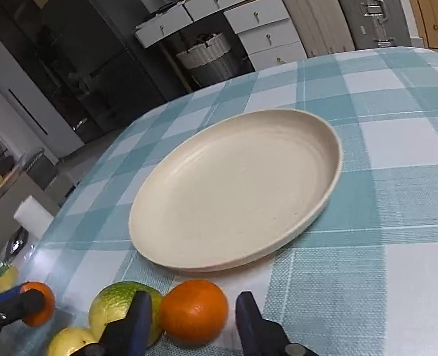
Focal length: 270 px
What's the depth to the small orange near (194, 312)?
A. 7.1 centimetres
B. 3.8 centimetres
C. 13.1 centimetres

C

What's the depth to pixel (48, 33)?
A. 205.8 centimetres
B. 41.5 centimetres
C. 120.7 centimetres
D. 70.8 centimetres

A

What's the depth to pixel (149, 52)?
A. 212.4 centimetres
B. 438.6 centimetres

A

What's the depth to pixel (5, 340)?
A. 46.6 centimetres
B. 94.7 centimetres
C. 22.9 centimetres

C

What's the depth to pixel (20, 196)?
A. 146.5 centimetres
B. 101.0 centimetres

B

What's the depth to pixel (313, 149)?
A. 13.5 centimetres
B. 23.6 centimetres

B

